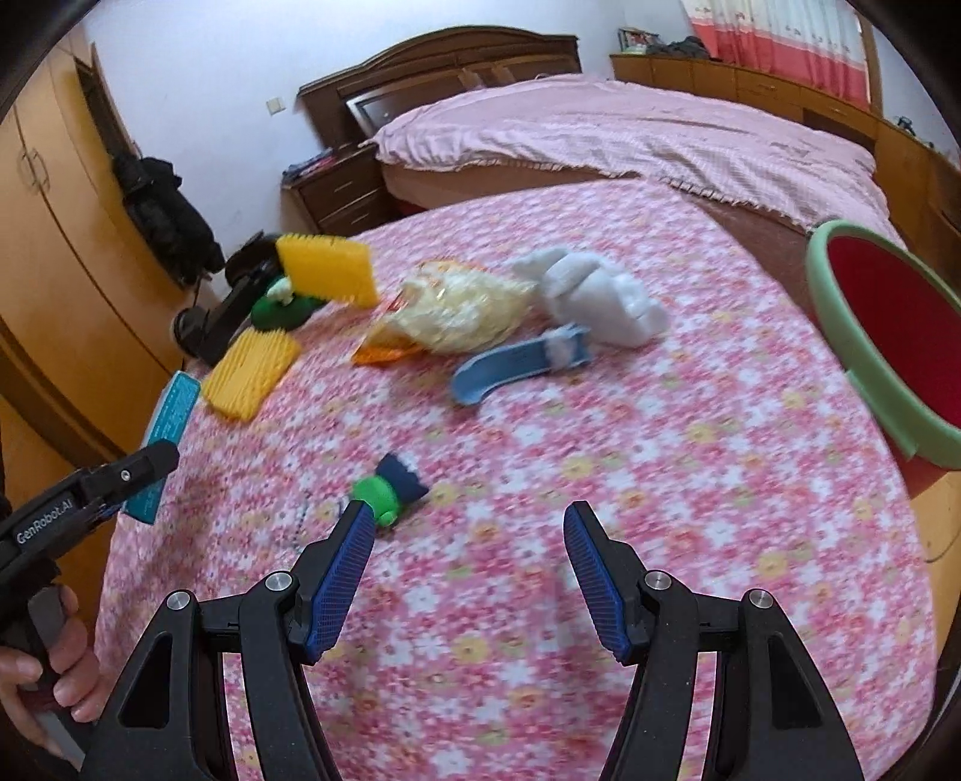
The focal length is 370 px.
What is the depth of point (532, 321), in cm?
21.4
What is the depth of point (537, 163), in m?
0.791
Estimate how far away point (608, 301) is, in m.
0.164
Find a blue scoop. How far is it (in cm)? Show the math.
Position in the image: (517, 364)
Edges: (450, 389), (586, 339)
Apparent size = sqrt((586 - 450)^2 + (389 - 339)^2) = 145 px
Physical size ≈ 7.2 cm
Depth = focal length * physical size / apparent size = 370 * 7.2 / 145 = 18.4 cm
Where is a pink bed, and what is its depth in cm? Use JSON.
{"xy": [631, 133], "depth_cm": 66.6}
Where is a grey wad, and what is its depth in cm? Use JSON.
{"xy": [595, 295], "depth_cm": 16.9}
